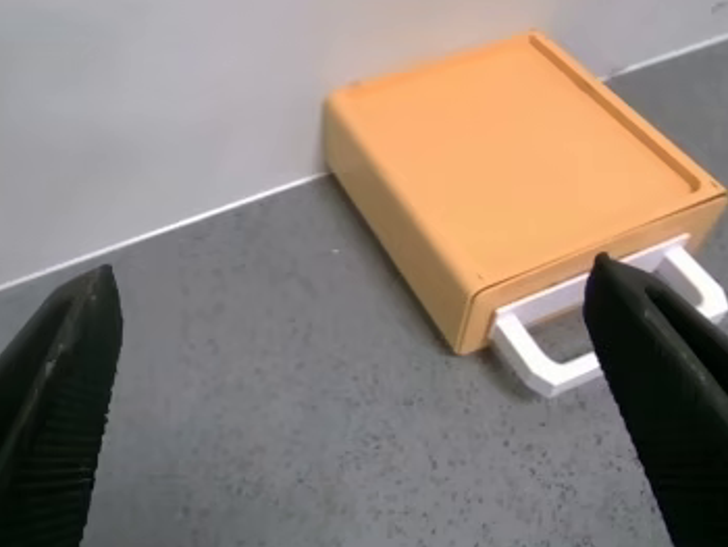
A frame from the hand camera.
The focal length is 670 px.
Would a person facing the camera need to reach to their right to get the yellow box near (508, 175)?
[A] yes
[B] no
B
Left or right: which direction should I push the handle to widen its gap from the photo's centre line?
[A] left
[B] right
B
